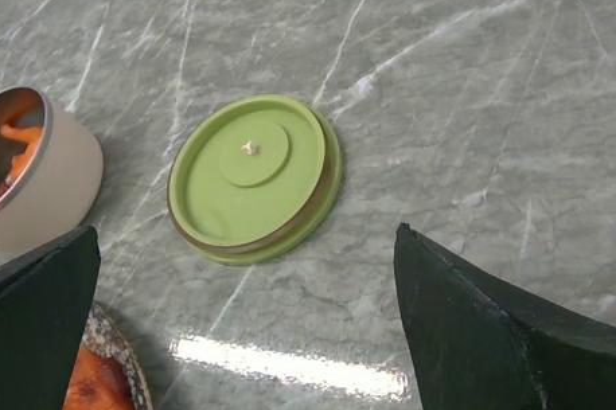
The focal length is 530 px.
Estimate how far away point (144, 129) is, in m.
0.403
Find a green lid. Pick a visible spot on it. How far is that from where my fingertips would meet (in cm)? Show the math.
Where the fingertips would meet: at (243, 240), depth ≈ 14.9 cm
Green lid: at (256, 176), depth ≈ 31.6 cm
Forward = object depth - fingertip depth = 31.6 - 14.9 = 16.7 cm
Right of the fingertips ≈ 0.2 cm
Down from the fingertips ≈ -1.7 cm
Distance = √(forward² + right² + down²) = √(16.7² + 0.2² + (-1.7)²) = 16.8 cm
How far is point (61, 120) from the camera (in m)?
0.361
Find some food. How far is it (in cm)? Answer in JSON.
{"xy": [97, 402], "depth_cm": 27.2}
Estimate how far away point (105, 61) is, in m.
0.472
